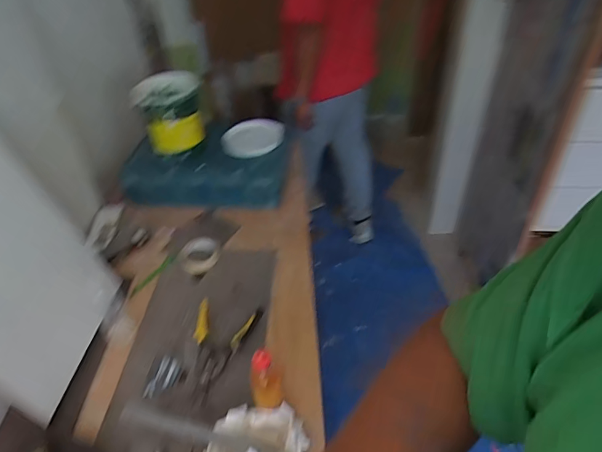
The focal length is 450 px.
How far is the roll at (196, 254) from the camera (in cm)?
119.6
